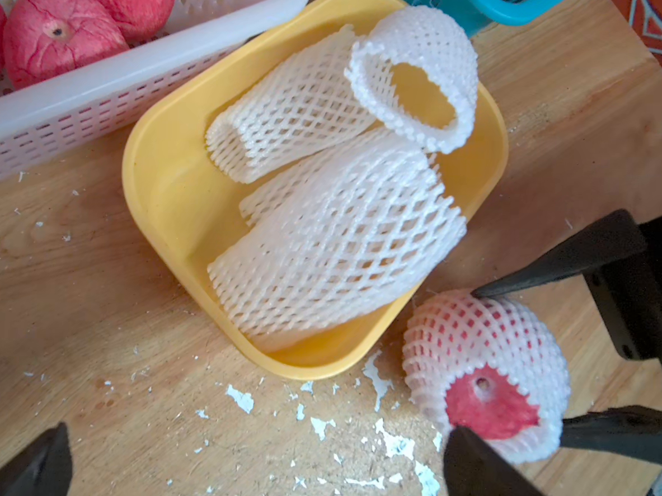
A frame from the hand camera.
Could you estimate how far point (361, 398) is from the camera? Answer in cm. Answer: 26.3
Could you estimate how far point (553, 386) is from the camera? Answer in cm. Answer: 22.5
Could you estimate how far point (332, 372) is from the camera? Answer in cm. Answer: 18.8
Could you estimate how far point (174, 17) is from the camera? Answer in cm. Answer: 25.9
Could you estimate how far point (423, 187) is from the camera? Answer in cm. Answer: 17.7
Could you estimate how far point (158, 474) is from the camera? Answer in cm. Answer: 19.9
